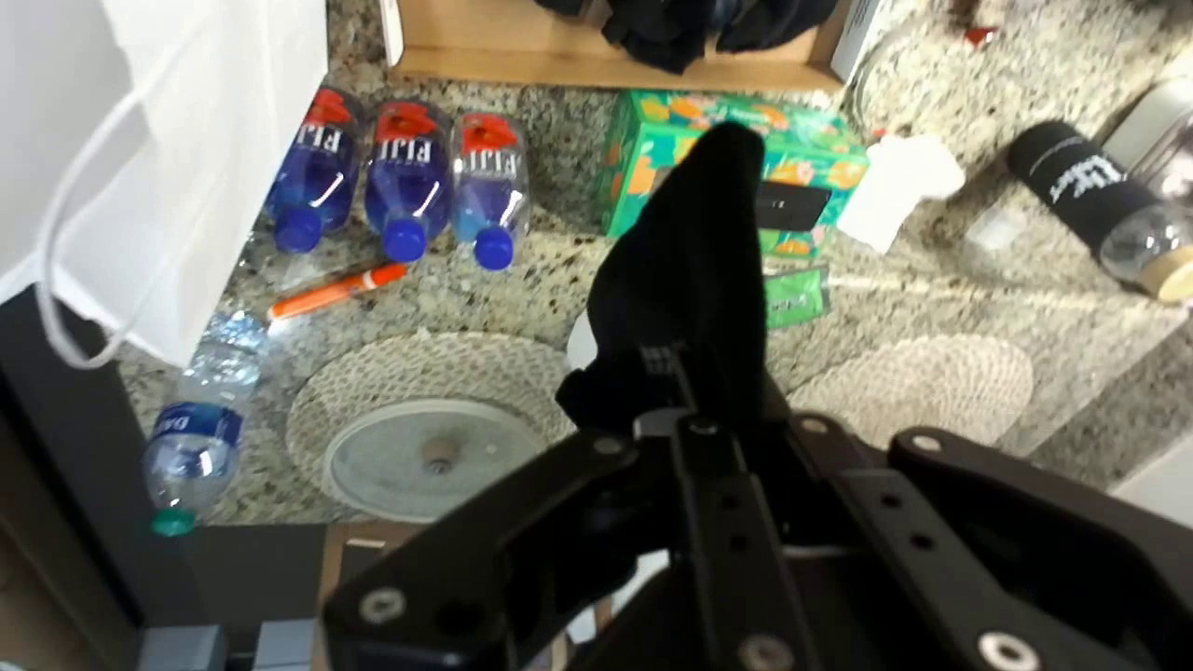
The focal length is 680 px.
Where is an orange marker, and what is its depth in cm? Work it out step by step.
Position in the image: (336, 291)
Opposite edges: (267, 317), (407, 265)
Span in pixels = sqrt((407 - 267)^2 + (317 - 265)^2) = 149 px
Physical span: about 13.0 cm
Depth = focal length * physical span / span in pixels = 680 * 13.0 / 149 = 59.3 cm
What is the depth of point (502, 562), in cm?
9.6
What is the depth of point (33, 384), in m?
1.804
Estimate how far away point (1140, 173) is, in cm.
70.2
